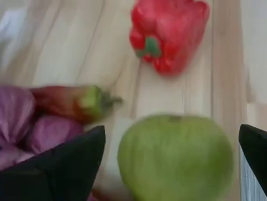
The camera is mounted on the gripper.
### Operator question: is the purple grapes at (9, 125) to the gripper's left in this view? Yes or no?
Yes.

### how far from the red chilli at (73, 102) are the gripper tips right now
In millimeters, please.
110

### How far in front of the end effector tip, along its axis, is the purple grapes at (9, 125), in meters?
0.022

